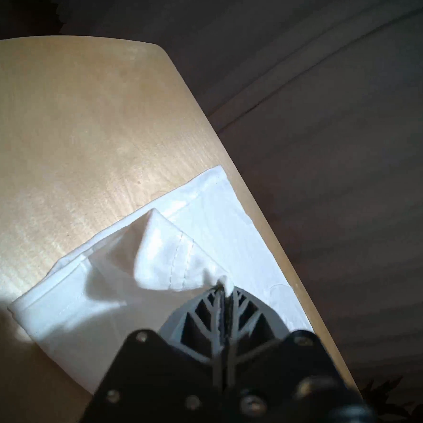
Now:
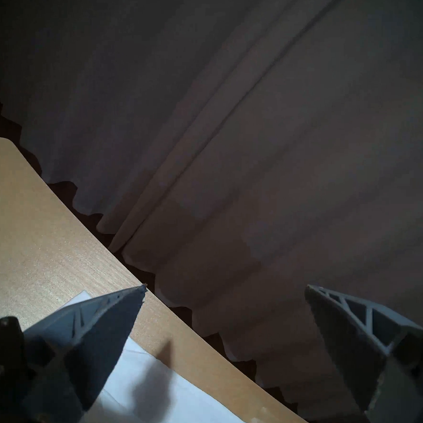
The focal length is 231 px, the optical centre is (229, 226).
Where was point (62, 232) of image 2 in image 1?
[201, 126]
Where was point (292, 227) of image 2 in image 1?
[316, 189]
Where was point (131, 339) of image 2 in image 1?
[240, 204]
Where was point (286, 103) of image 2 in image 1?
[339, 85]
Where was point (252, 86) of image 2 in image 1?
[316, 63]
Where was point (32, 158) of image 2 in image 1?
hidden
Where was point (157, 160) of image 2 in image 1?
[214, 105]
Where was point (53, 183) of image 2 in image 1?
hidden
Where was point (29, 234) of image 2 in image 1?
[186, 119]
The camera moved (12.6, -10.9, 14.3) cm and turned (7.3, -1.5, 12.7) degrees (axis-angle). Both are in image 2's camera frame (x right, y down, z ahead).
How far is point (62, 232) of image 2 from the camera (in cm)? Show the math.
Same point in image 1: (201, 126)
Lens distortion: too large to triangulate
Depth ≈ 24.6 cm
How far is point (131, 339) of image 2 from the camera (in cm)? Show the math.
Same point in image 1: (240, 204)
Lens distortion: too large to triangulate
Depth ≈ 22.7 cm
